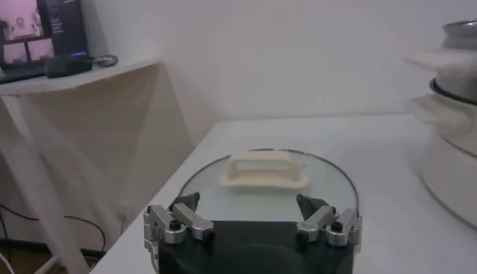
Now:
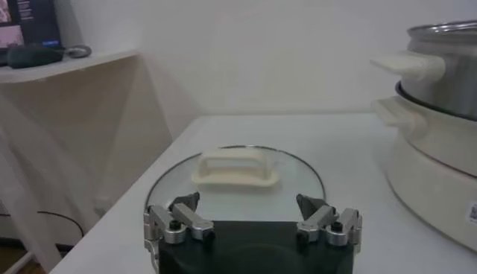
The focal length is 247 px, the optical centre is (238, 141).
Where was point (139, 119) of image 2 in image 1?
[161, 125]
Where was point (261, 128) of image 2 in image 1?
[284, 131]
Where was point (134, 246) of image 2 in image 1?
hidden
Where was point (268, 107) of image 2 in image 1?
[289, 111]
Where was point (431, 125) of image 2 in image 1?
[476, 122]
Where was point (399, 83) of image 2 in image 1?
[434, 80]
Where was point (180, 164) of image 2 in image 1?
[206, 168]
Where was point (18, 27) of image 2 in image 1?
[49, 40]
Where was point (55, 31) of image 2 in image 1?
[84, 43]
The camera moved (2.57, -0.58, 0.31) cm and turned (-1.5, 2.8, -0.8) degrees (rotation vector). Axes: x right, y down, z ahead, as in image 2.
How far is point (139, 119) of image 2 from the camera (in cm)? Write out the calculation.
In image 1: (161, 125)
Lens distortion: small
Corrected for the turn = (161, 125) rotated by (1.5, -2.8, 0.8) degrees = (148, 117)
Parallax in x = 148 - 139 = 9 px, too small to triangulate
Depth ≈ 78.0 cm
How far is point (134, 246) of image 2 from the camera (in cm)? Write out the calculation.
In image 1: hidden, so can't triangulate
Depth ≈ 31.0 cm
